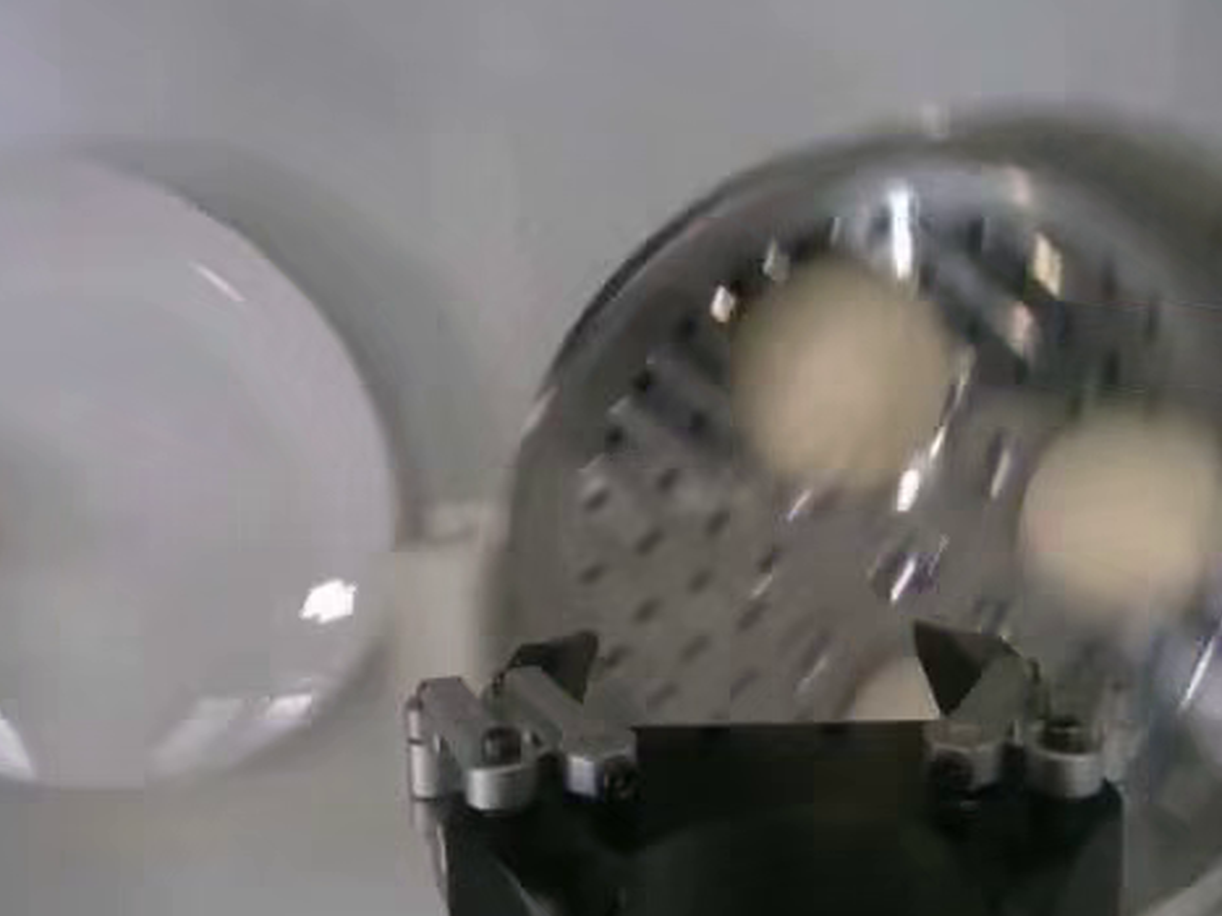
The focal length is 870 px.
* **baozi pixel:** <849, 367>
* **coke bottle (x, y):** Can't see any coke bottle
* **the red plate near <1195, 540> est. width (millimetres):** Not visible
